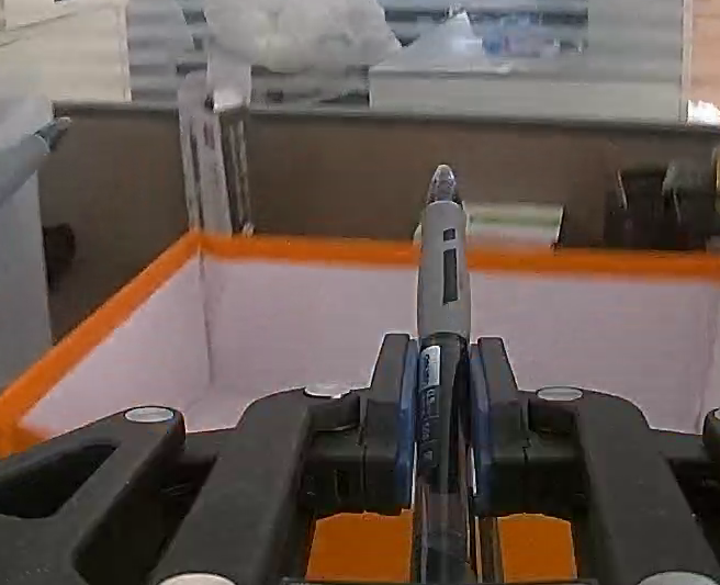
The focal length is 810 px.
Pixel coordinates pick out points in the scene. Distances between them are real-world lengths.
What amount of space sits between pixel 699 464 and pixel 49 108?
0.47 metres

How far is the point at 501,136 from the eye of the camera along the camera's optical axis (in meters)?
0.55

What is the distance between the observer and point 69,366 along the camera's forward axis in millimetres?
341

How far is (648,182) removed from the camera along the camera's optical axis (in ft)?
1.62

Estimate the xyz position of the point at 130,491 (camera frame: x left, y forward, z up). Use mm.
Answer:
(23, 77, -20)

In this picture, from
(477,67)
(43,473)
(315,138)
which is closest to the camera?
(43,473)

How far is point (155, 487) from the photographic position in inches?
3.28

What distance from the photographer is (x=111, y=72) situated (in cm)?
63.2

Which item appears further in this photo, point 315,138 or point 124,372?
point 315,138

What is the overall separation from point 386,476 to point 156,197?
58.9cm

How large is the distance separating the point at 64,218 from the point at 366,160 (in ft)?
0.94

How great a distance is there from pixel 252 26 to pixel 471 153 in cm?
18.7

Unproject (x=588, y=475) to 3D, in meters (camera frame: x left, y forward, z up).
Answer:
(-0.022, 0.079, -0.019)

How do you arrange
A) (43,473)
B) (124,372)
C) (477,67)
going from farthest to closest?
(477,67) → (124,372) → (43,473)

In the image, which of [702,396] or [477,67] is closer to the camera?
[702,396]

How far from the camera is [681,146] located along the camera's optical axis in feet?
1.69

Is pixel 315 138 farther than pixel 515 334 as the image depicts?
Yes

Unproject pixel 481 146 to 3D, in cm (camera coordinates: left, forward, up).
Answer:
(-8.3, 55.6, 10.0)

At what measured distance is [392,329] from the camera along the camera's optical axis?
439 millimetres

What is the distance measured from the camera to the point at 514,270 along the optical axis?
1.341 feet

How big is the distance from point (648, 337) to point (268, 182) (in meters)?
0.32

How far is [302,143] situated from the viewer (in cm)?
59.5

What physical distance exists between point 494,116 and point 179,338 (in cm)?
26.1
